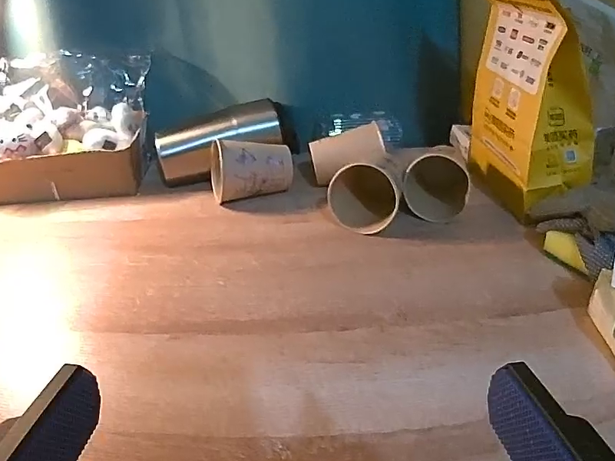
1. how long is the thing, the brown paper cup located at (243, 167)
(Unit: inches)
3.6 in.
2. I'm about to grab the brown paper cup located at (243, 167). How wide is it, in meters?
0.059 m.
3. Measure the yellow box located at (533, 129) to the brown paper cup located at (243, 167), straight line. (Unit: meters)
0.305 m.
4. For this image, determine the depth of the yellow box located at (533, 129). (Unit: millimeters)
417 mm.
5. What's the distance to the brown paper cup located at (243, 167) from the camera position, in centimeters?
50.9 cm.
